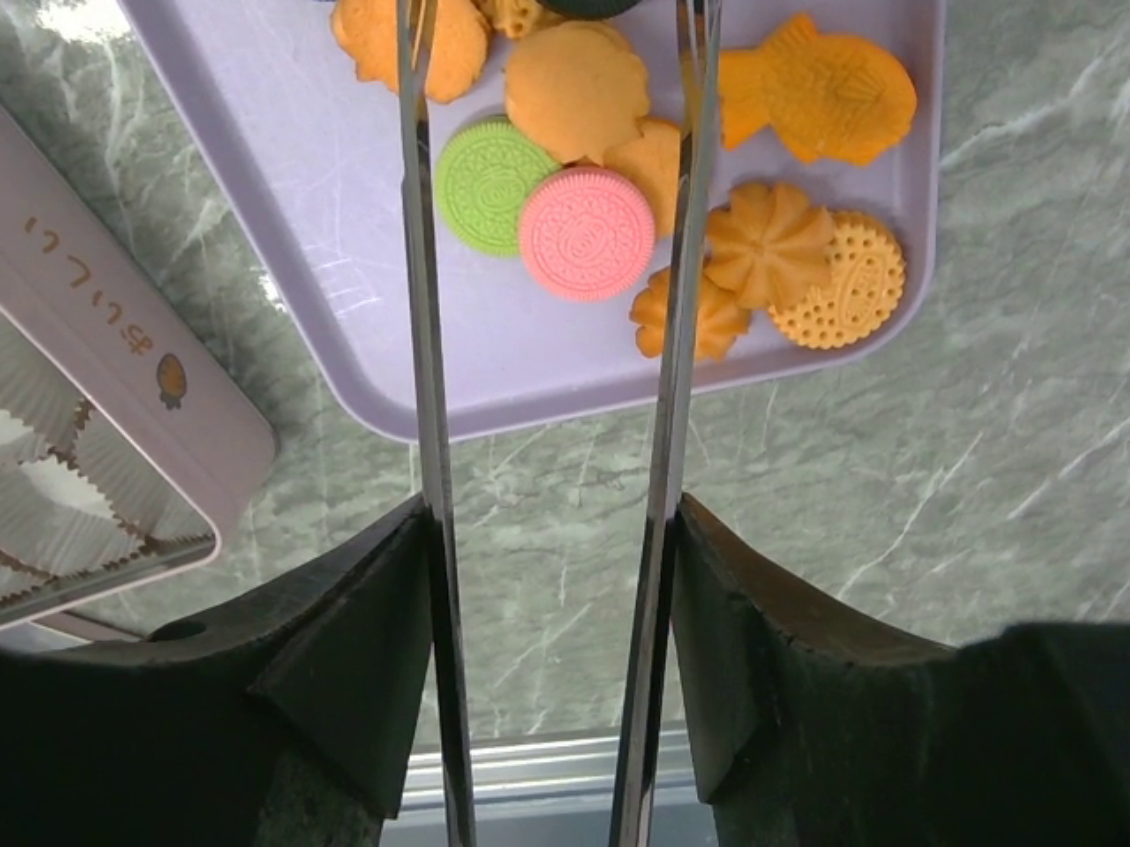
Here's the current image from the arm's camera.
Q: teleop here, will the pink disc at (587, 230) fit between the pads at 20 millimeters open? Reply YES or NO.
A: NO
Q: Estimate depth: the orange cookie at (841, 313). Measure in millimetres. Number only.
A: 241
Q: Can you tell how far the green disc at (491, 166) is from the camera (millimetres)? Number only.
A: 217
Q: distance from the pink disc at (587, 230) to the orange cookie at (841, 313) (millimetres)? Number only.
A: 94
